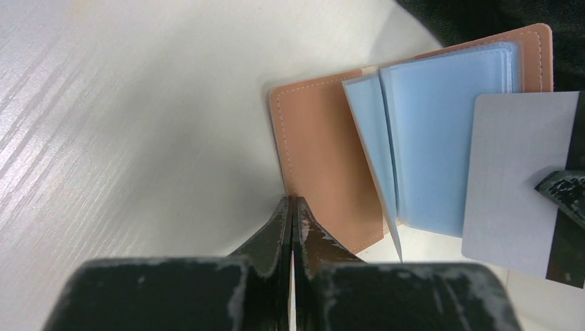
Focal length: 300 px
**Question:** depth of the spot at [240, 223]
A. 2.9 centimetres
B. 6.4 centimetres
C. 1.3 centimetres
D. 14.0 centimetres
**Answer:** D

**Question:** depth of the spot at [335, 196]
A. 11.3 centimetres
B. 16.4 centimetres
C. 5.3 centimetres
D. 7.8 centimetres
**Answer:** B

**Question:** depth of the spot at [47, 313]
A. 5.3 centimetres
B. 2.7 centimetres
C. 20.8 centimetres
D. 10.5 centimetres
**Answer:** D

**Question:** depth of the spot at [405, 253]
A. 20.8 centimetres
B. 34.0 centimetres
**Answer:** A

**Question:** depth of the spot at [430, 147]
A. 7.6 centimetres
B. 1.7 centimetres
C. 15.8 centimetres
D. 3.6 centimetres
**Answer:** C

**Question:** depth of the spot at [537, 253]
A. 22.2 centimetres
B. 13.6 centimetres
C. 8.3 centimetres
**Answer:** B

